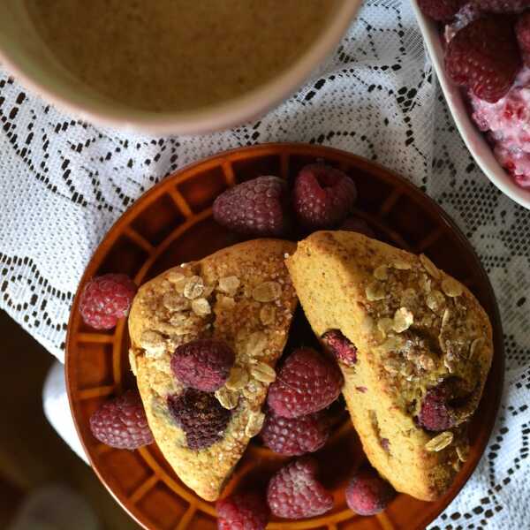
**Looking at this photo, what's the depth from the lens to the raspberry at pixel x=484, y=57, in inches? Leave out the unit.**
14.2

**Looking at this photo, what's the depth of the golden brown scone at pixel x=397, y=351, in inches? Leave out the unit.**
16.1

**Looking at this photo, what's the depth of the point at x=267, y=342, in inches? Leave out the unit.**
16.7

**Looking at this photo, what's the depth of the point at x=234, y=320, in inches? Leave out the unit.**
16.8

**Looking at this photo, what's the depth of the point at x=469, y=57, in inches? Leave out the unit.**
14.3

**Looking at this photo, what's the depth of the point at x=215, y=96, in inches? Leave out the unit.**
12.8

